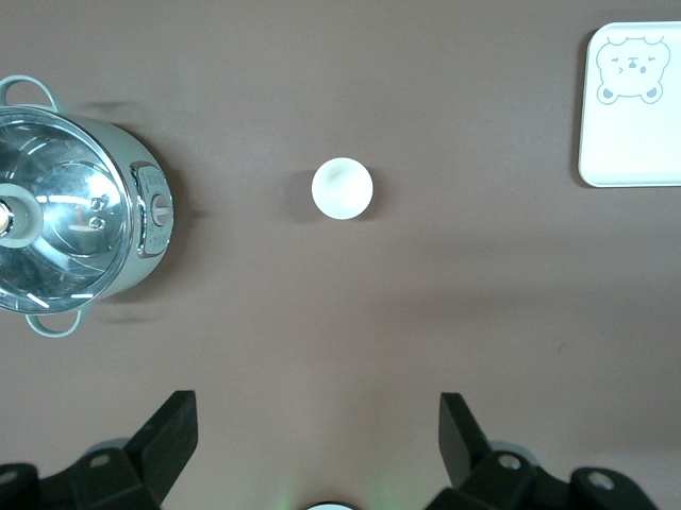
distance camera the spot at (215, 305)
24.8 inches.
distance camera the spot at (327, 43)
22.4 inches.
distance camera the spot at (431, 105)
22.9 inches.
